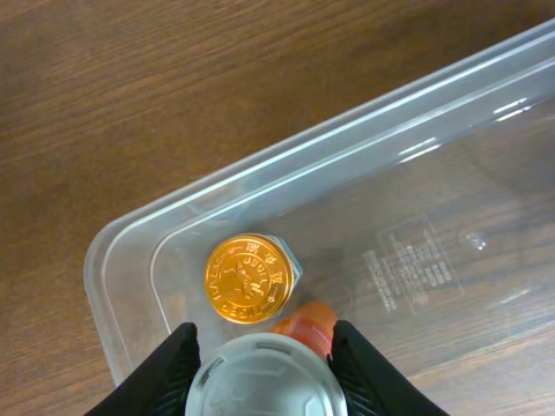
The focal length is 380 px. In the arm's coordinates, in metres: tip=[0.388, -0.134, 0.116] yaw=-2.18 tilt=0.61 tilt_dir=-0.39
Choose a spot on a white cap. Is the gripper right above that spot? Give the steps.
White cap: at (264, 377)
Spot straight below the gripper: (265, 341)
Offset right in the picture ~ 0.002 m
Offset up in the picture ~ -0.005 m
Picture right, in the arm's axes = (cos(yaw), sin(yaw)) = (cos(-2.18), sin(-2.18)) = (-0.572, -0.820)
Picture up, in the arm's axes = (-sin(yaw), cos(yaw)) = (0.820, -0.572)
Move = offset right * picture right + offset up * picture up = 0.002 * (-0.572, -0.820) + (-0.005) * (0.820, -0.572) = (-0.005, 0.001) m
Target = tip + move = (0.388, -0.134) + (-0.005, 0.001) = (0.383, -0.133) m
Distance to move = sqrt((-0.005)**2 + 0.001**2) = 0.005 m
Lined up (within 0.02 m)? 0.005 < 0.02, so yes
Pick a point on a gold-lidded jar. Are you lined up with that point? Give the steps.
Gold-lidded jar: at (251, 270)
Spot straight below the gripper: (265, 341)
Offset right in the picture ~ -0.017 m
Offset up in the picture ~ 0.015 m
Picture right, in the arm's axes = (cos(yaw), sin(yaw)) = (cos(-2.18), sin(-2.18)) = (-0.572, -0.820)
Picture up, in the arm's axes = (-sin(yaw), cos(yaw)) = (0.820, -0.572)
Move = offset right * picture right + offset up * picture up = -0.017 * (-0.572, -0.820) + 0.015 * (0.820, -0.572) = (0.022, 0.005) m
Target = tip + move = (0.388, -0.134) + (0.022, 0.005) = (0.410, -0.129) m
Distance to move = sqrt(0.022**2 + 0.005**2) = 0.023 m
Lined up (within 0.02 m)? 0.023 >= 0.02, so no
